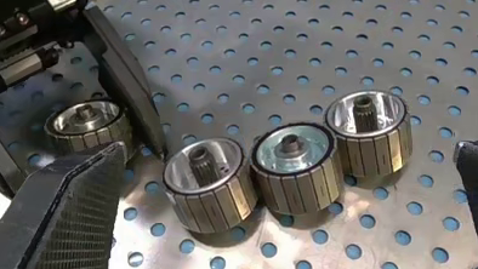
Along the camera's viewing axis, the metal roller at (x=295, y=161) is 19.1 cm out.
The metal roller at (x=295, y=161) has a width of 3.4 cm.
